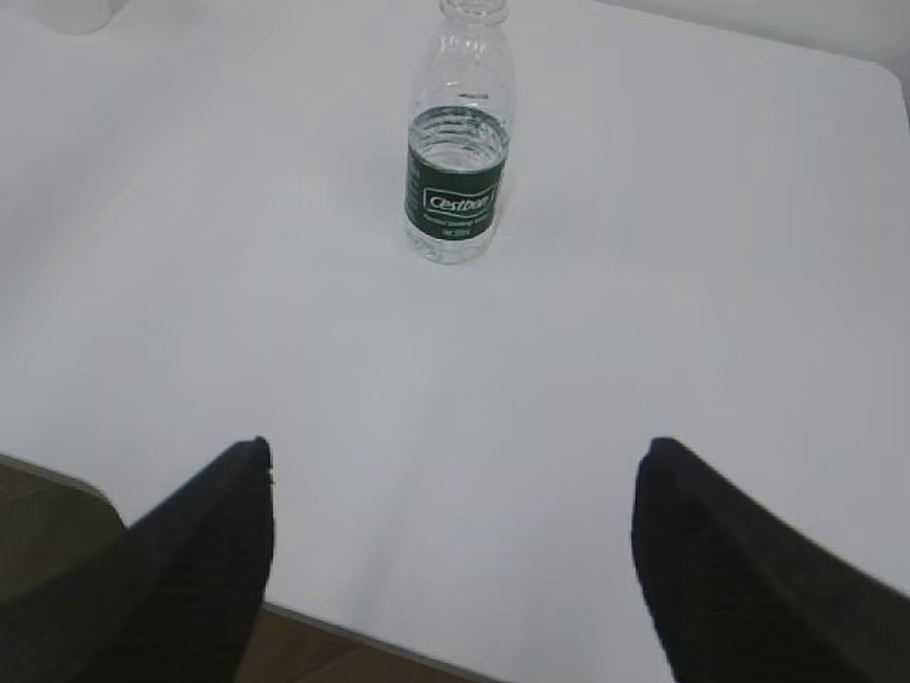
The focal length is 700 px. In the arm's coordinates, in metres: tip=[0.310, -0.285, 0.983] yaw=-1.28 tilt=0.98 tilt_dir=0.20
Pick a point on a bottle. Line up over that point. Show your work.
Bottle: pixel (462, 96)
Spot straight below the gripper: (375, 639)
Error right in the picture ≈ 0.029 m
Error up in the picture ≈ 0.247 m
Picture right, in the arm's axes = (cos(yaw), sin(yaw)) = (cos(-1.28), sin(-1.28)) = (0.287, -0.958)
Picture up, in the arm's axes = (-sin(yaw), cos(yaw)) = (0.958, 0.287)
Move = error right * picture right + error up * picture up = 0.029 * (0.287, -0.958) + 0.247 * (0.958, 0.287) = (0.245, 0.043) m
New position = tip + move = (0.310, -0.285) + (0.245, 0.043) = (0.555, -0.242) m
Length of the move = sqrt(0.245^2 + 0.043^2) = 0.249 m
Lined up before the move (within 0.02 m)? 0.249 >= 0.02, so no
